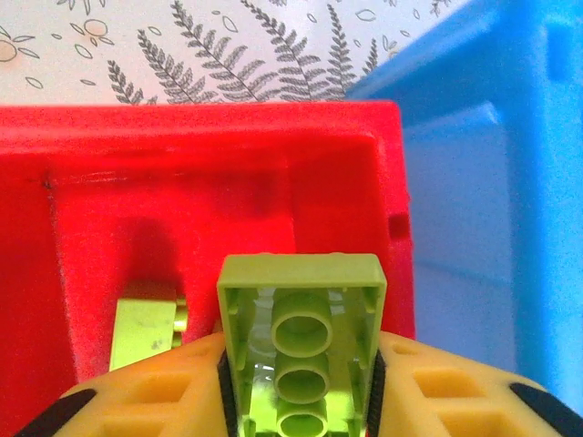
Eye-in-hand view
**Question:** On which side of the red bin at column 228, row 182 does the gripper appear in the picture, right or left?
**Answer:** right

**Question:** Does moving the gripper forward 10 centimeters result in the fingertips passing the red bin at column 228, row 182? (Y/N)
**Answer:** Y

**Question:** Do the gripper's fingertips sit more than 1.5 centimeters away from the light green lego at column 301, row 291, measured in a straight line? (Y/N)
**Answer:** Y

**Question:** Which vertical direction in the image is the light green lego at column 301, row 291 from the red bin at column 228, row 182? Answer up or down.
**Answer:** down

